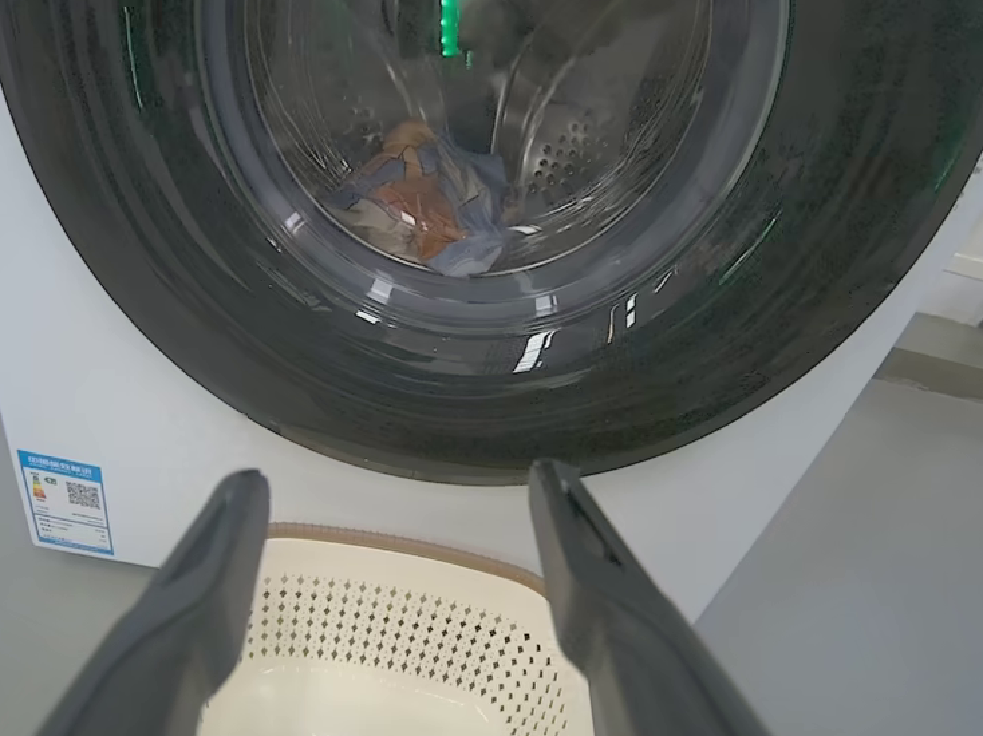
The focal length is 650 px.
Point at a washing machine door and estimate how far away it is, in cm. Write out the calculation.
Pixel: (98, 236)
Edge pixels: (43, 192), (959, 192)
Size in the image = 959 - 43 = 916 px
Actual size: about 47.0 cm
Distance from the camera = focal length * actual size / size in the image = 650 * 47.0 / 916 = 33.4 cm
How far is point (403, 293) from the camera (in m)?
0.43
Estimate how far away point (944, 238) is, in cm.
36.6
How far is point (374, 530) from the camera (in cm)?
52.0
